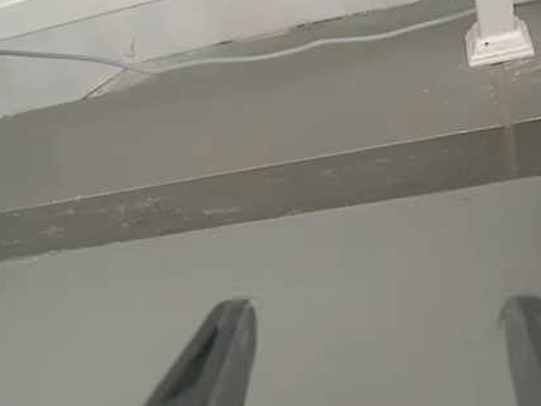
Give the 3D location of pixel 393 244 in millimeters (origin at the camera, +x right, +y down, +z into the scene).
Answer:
(128, 43, 639)

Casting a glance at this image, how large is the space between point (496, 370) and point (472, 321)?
0.056m

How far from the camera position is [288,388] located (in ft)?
1.817

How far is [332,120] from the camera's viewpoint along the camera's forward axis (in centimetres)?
72.2

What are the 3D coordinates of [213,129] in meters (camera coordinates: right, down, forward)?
(-0.066, -0.089, 0.798)

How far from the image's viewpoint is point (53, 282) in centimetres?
79.7

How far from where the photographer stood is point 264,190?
0.721m

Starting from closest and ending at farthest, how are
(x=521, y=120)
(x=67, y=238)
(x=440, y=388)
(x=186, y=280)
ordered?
(x=440, y=388)
(x=521, y=120)
(x=186, y=280)
(x=67, y=238)

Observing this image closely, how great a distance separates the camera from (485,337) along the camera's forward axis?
1.696ft

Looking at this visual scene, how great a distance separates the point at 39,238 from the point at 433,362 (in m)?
0.537

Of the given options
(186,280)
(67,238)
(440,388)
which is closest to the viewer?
(440,388)

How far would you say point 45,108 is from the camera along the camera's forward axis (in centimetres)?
101.4

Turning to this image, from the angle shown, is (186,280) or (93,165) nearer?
(186,280)

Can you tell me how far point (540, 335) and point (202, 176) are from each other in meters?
0.650

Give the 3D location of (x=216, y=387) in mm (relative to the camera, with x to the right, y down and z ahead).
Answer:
(-7, 25, 86)

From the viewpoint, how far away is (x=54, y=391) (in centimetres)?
66.0

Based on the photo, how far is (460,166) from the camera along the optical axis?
0.650 m

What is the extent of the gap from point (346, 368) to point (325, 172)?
9.03 inches

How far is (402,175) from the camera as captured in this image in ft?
2.205

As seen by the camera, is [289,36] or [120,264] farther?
[289,36]

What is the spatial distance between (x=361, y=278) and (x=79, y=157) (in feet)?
1.410

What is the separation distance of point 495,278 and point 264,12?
593 millimetres
